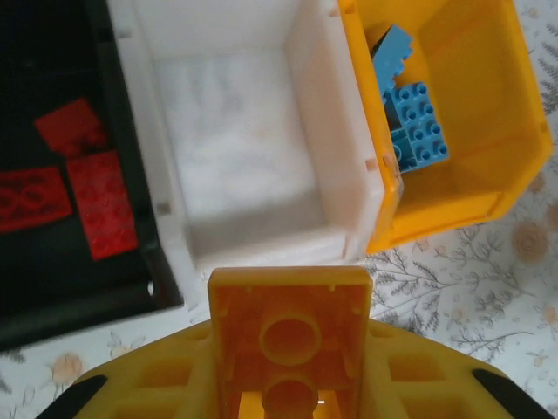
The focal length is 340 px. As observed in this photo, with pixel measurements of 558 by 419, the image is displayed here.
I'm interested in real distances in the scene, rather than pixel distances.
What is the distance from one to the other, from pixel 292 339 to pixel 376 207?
139mm

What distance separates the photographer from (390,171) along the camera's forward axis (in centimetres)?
18.5

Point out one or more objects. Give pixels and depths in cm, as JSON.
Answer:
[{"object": "orange lego", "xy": [291, 319], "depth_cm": 6.7}, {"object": "white container", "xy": [235, 158], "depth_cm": 24.9}]

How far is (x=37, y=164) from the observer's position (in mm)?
220

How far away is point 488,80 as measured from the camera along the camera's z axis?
0.795ft

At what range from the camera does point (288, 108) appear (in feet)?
0.849

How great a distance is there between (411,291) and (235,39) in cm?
23.3

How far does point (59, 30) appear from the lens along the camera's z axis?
18.8cm

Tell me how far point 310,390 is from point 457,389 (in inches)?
1.10

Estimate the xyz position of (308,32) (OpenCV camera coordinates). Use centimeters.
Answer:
(1.6, -11.1, 21.2)

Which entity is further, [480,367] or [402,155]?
[402,155]

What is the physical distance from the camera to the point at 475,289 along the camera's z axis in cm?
28.4

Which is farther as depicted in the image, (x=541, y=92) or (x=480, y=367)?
(x=541, y=92)

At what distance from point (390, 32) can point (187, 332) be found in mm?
253

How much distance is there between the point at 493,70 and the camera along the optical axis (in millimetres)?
238

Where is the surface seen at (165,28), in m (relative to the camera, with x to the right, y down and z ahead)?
(-0.072, -0.112, 0.208)

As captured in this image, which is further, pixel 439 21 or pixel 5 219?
pixel 439 21

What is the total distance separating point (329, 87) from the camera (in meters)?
0.200
